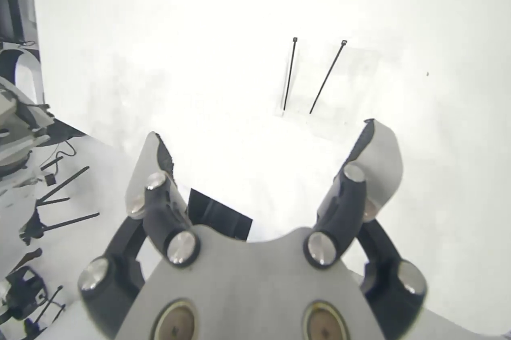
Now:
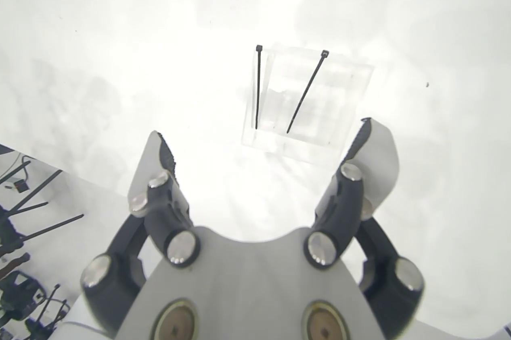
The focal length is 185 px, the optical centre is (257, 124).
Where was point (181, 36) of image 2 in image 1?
[231, 34]
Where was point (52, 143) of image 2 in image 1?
[108, 123]
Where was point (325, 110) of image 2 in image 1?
[343, 94]
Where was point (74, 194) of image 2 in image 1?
[94, 192]
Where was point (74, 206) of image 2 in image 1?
[93, 204]
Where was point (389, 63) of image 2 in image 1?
[397, 55]
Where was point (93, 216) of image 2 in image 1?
[108, 215]
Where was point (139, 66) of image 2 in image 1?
[194, 58]
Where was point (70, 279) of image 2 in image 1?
[72, 281]
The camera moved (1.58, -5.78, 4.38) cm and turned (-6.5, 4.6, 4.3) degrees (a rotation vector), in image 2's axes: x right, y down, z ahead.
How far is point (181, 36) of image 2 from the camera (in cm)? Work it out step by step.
Match in image 1: (231, 34)
Lens distortion: small
Without the rotation = (231, 34) rotated by (6.5, -4.6, -4.3) degrees = (205, 8)
Disparity in y = 8 − 36 = -28 px
Pixels from centre = 8 − 124 = -116 px
Depth = (focal length × move down − pixels from centre × move ahead) / disparity = (185 × (-5.78) − (-116) × 4.38) / (-28) = (-1069.3 − (-508.08)) / (-28) = -561.22 / (-28) = 20.0 cm
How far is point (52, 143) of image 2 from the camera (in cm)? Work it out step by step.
Match in image 1: (108, 123)
Lens distortion: too large to triangulate
Depth by eye ≈ 34.2 cm
